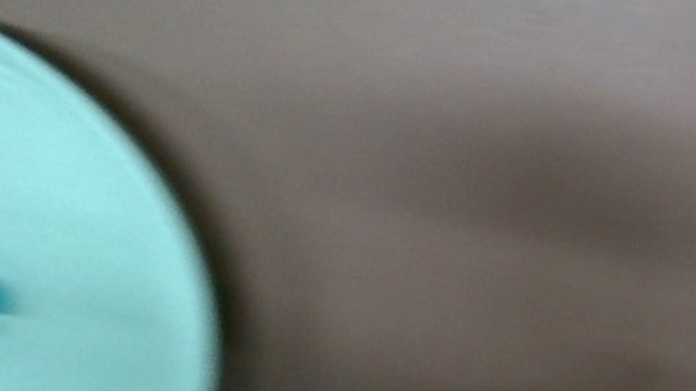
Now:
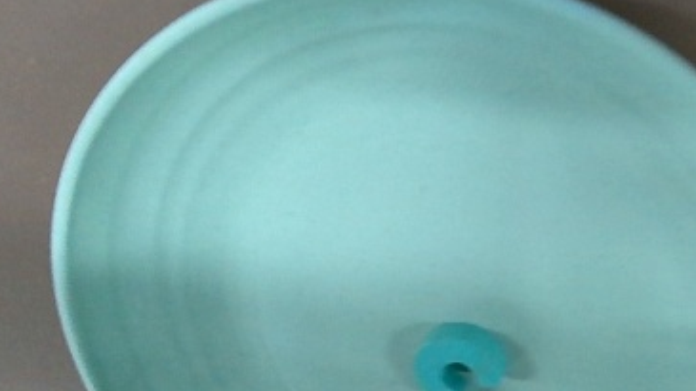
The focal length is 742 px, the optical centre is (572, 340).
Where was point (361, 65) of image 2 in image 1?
out of view
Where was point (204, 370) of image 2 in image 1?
out of view
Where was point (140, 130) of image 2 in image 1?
out of view
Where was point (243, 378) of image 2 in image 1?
out of view
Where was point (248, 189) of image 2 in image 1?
out of view
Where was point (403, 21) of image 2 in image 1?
out of view
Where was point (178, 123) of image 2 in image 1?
out of view
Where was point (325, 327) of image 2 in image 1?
out of view
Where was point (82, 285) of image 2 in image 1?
out of view
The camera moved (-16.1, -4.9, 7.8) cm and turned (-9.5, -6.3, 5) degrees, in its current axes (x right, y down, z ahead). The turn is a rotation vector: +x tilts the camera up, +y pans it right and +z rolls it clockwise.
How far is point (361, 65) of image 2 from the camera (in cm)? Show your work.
In image 1: out of view, so can't triangulate
Depth ~ 16.9 cm
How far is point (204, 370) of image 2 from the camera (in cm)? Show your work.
In image 1: out of view, so can't triangulate
Depth ~ 21.7 cm
